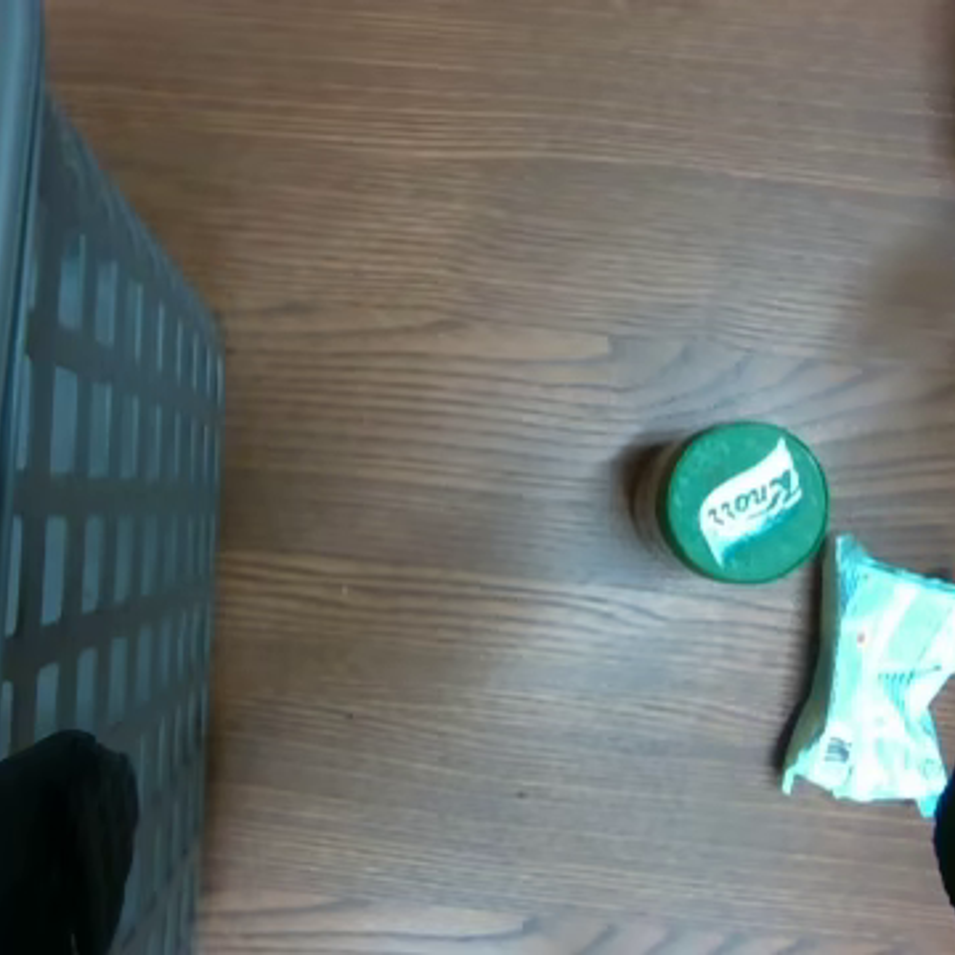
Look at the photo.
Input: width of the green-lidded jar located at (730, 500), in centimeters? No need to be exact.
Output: 7 centimeters
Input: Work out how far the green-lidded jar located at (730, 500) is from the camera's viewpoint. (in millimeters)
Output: 335 millimeters
